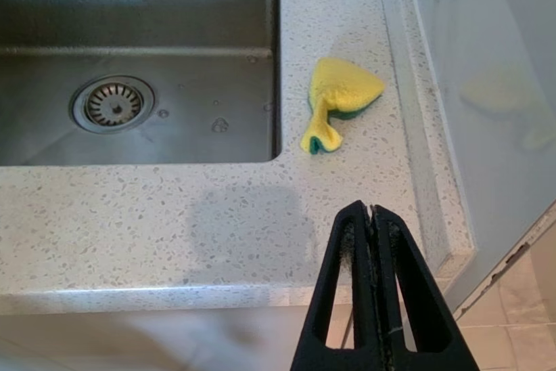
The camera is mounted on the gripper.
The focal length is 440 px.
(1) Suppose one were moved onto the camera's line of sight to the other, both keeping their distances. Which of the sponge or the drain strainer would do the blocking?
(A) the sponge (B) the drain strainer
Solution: (A)
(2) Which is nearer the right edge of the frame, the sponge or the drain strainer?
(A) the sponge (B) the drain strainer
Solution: (A)
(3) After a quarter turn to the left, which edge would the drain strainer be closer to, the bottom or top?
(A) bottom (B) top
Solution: (A)
